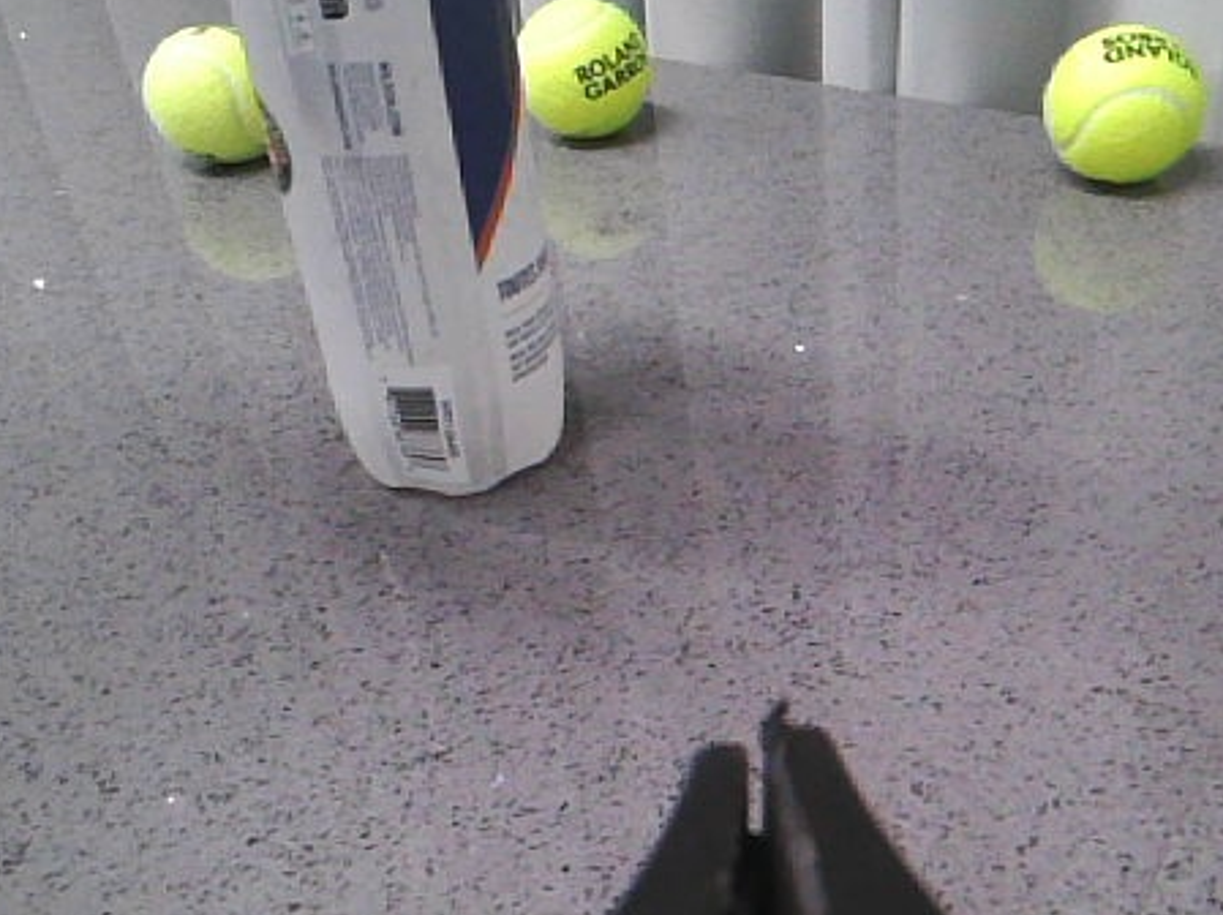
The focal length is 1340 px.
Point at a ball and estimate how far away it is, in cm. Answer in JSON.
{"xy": [1126, 99], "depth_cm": 57.0}
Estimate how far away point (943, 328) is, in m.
0.51
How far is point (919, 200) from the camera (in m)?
0.61
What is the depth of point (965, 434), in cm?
44.7
